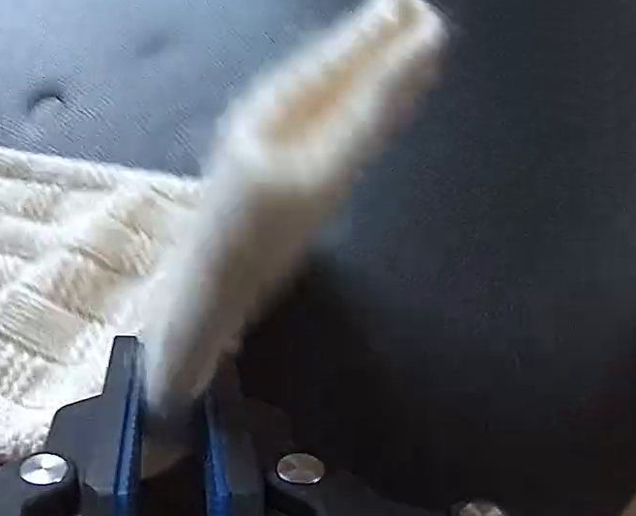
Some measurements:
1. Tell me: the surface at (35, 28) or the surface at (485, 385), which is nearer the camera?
the surface at (485, 385)
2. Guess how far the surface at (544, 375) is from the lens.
0.172m
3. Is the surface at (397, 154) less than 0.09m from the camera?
no
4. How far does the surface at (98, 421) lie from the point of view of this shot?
0.094m
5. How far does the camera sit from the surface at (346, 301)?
0.186m
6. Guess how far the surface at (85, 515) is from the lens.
0.074m
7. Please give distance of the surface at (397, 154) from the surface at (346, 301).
0.059m
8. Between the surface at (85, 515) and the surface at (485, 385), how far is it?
0.128m
